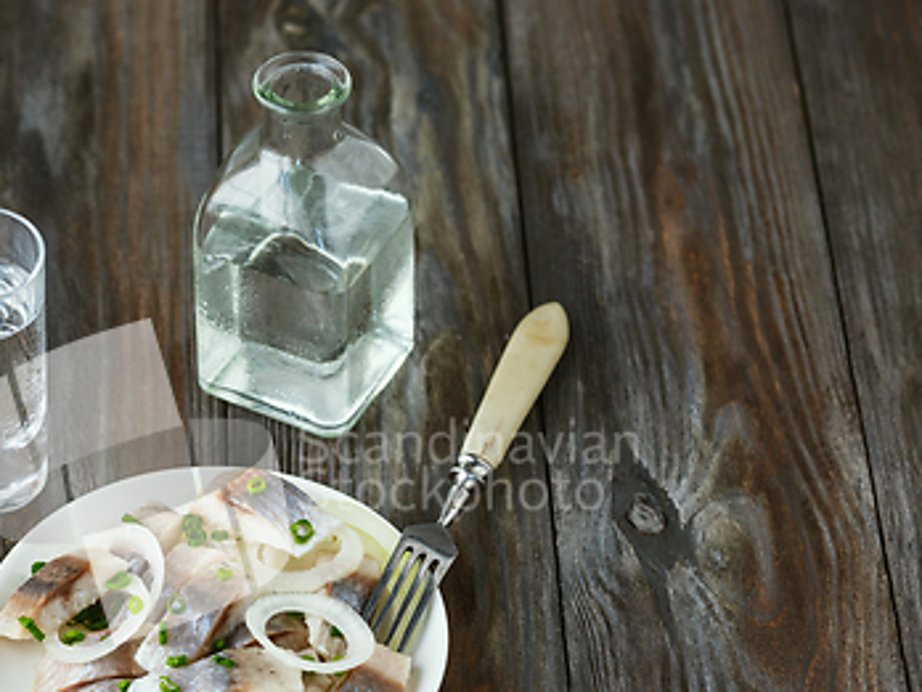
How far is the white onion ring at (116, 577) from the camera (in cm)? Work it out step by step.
Edge pixels: (139, 523), (83, 662)
Actual size ≈ 5.5 cm
Apparent size = √((139 − 83)² + (662 − 523)²) = 150 px
Focal length ≈ 2500 px
Distance from the camera = focal length × actual size ÷ apparent size = 2500 × 5.5 ÷ 150 = 91.7 cm
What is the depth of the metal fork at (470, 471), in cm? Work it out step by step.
Edge pixels: (556, 301), (378, 642)
Actual size ≈ 15.1 cm
Apparent size = √((556 − 378)² + (642 − 301)²) = 385 px
Distance from the camera = focal length × actual size ÷ apparent size = 2500 × 15.1 ÷ 385 = 98.1 cm
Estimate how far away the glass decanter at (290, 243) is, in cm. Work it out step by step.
Edge pixels: (307, 52), (307, 432)
Actual size ≈ 15.0 cm
Apparent size = 432 − 52 = 380 px
Distance from the camera = focal length × actual size ÷ apparent size = 2500 × 15.0 ÷ 380 = 98.7 cm
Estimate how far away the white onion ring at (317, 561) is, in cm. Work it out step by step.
Edge pixels: (263, 591), (352, 529)
Actual size ≈ 4.0 cm
Apparent size = √((352 − 263)² + (591 − 529)²) = 108 px
Distance from the camera = focal length × actual size ÷ apparent size = 2500 × 4.0 ÷ 108 = 92.6 cm
